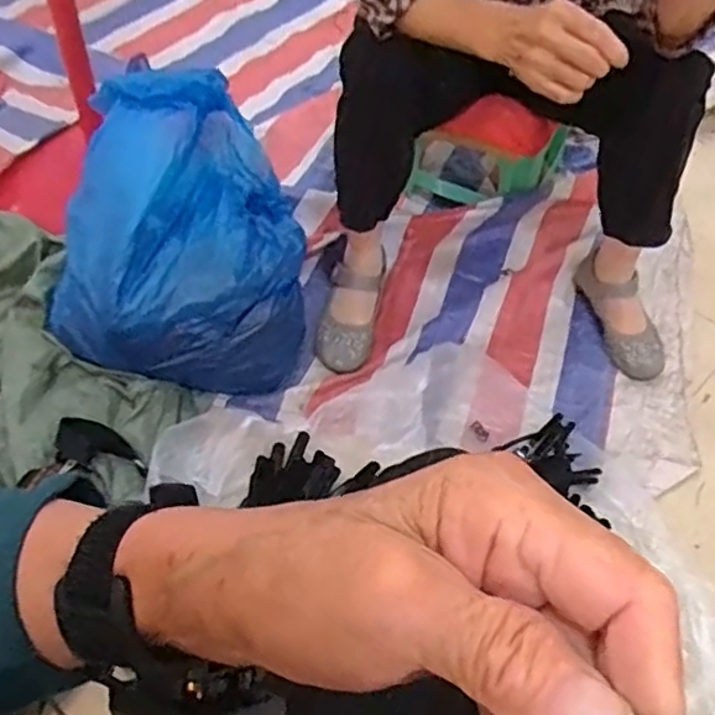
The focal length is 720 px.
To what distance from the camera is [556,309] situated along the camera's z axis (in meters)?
1.195

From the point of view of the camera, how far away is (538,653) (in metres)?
0.144

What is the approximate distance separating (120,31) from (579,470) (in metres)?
1.407

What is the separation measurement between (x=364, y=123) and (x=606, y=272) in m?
0.486

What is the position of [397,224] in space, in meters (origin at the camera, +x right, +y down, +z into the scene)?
(0.070, -0.223, 1.254)

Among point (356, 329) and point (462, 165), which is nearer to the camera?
point (356, 329)

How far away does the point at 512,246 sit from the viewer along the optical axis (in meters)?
1.281

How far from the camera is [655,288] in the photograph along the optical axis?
4.071 ft

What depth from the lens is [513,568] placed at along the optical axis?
0.152 meters

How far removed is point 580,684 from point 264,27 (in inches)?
73.81

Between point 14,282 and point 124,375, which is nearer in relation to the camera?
point 124,375

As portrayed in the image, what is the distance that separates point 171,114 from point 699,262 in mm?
908

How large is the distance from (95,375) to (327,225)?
48.3 cm

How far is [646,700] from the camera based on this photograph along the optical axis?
139 mm

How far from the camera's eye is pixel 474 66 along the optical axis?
991 mm

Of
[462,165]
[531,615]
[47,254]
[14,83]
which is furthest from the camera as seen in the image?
[14,83]

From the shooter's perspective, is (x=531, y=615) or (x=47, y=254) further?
(x=47, y=254)

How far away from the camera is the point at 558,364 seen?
1.130 m

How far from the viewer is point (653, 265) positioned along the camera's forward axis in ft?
4.174

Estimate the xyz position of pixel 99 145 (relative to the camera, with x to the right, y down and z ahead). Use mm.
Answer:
(-347, -282, 1019)

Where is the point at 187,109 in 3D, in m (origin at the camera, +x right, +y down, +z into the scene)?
(-0.216, -0.313, 0.967)

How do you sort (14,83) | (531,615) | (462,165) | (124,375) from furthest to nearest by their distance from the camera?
(14,83) > (462,165) > (124,375) > (531,615)

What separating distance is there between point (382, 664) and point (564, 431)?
0.947m
